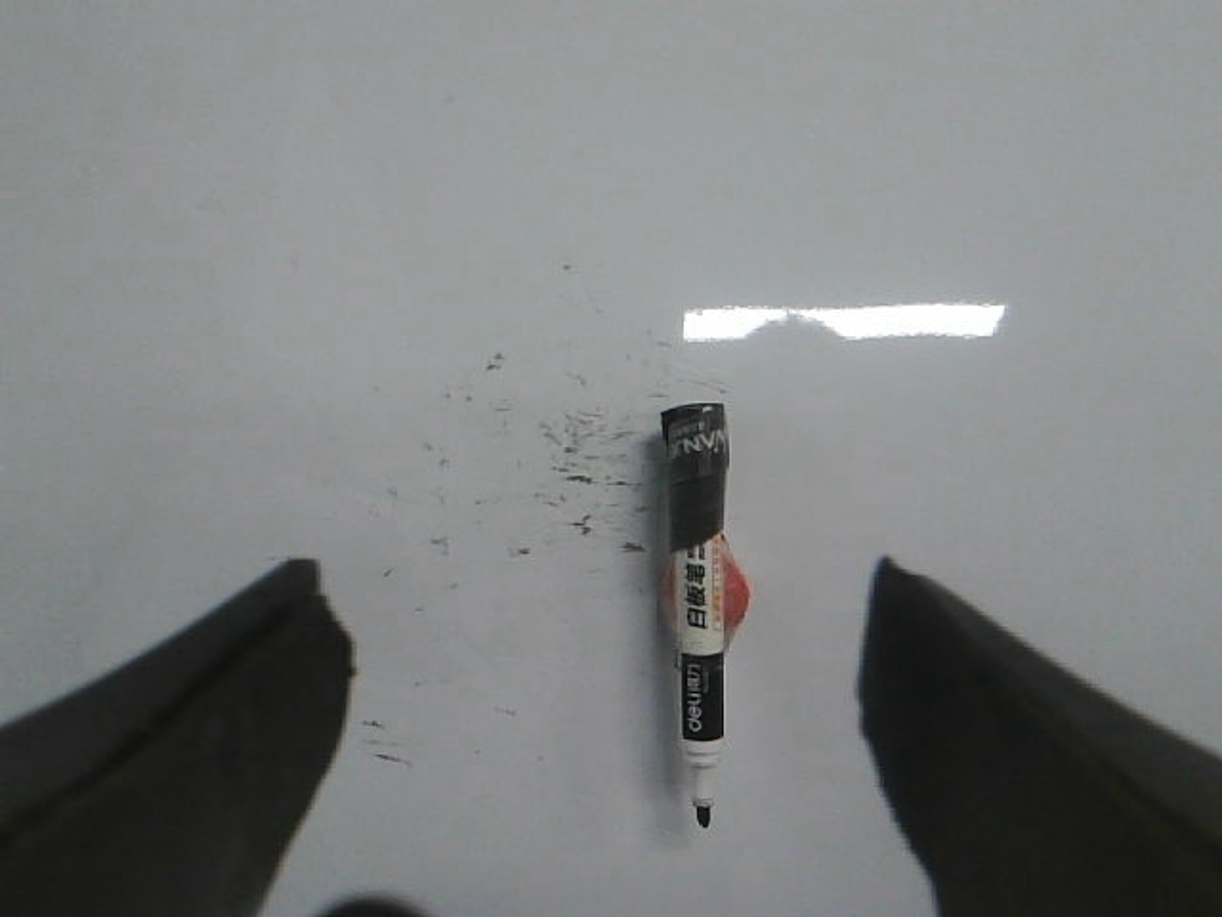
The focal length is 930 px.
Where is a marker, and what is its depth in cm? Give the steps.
Position in the image: (694, 428)
Edges: (695, 403), (705, 826)
Size in the image = sqrt((705 - 695)**2 + (826 - 403)**2) = 423 px
Actual size ~ 14.2 cm
Depth = focal length * actual size / size in the image = 930 * 14.2 / 423 = 31.2 cm
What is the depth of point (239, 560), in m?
0.337
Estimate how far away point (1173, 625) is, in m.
0.332
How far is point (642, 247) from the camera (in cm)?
32.6
